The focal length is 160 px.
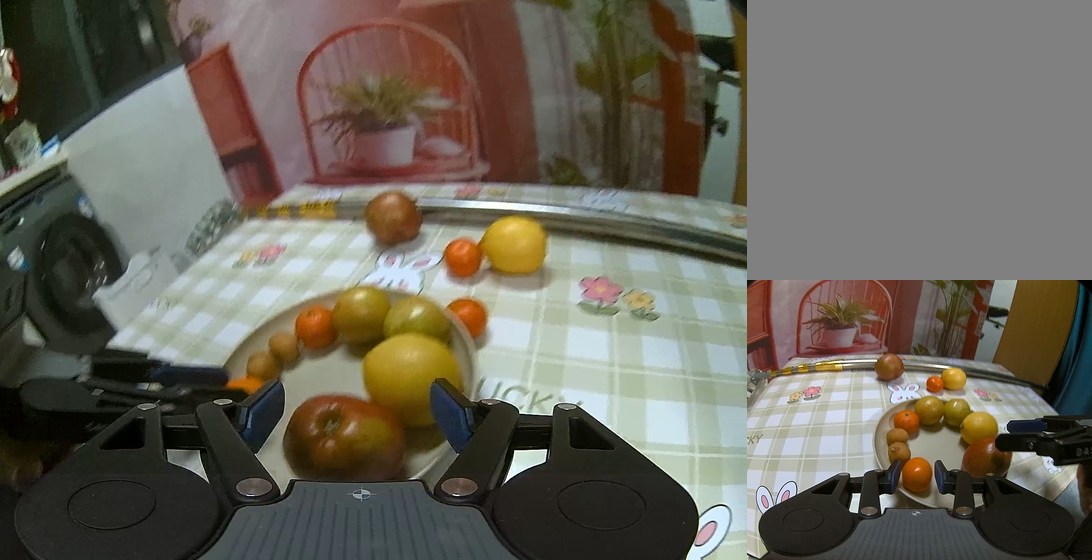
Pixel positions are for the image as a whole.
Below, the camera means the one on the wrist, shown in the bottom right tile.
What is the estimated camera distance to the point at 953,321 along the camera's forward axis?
66.0 cm

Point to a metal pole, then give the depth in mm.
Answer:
(936, 366), 424 mm

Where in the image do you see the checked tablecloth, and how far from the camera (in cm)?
(811, 417), 23.7 cm

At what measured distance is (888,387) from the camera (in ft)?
1.12

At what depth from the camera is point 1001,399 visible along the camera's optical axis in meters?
0.40

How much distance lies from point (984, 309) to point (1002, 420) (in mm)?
710

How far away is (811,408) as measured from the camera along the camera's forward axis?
253 mm

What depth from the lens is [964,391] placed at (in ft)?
1.27

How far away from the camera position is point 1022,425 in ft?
0.62

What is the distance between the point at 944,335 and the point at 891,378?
532mm

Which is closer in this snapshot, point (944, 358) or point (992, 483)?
point (992, 483)

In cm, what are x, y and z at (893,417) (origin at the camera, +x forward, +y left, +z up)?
(24.2, 3.5, 1.2)

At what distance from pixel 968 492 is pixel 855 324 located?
0.71 metres

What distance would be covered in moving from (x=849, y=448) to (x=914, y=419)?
102 millimetres

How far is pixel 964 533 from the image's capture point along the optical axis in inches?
1.82

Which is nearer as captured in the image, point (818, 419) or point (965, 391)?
point (818, 419)

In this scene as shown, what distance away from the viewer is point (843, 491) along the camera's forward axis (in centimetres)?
7.7

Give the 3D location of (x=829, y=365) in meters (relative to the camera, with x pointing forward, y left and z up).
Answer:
(0.355, 0.227, 0.154)

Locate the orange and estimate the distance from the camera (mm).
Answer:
[917,474], 144 mm
